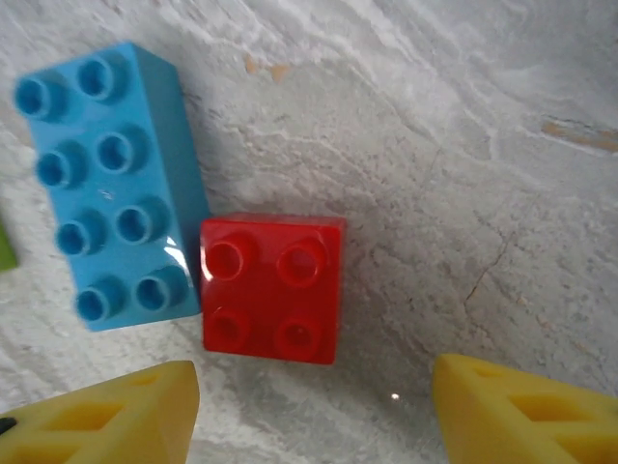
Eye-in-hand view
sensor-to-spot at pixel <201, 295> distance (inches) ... 3.6
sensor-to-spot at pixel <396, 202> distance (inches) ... 3.8
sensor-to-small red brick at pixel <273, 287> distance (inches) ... 3.3
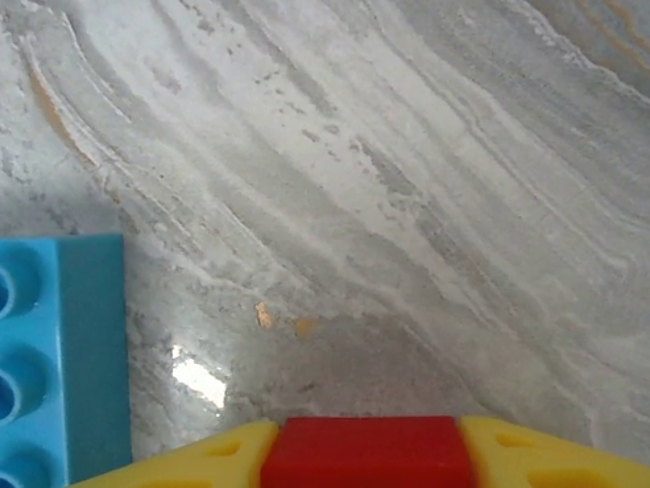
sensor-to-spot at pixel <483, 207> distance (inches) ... 3.5
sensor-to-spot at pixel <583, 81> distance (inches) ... 3.4
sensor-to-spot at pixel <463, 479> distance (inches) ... 2.9
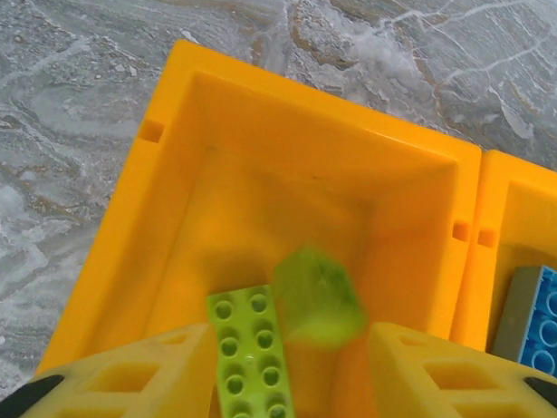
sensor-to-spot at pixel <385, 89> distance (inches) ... 8.7
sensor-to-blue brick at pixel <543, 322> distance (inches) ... 7.0
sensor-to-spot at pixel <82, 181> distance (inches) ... 7.3
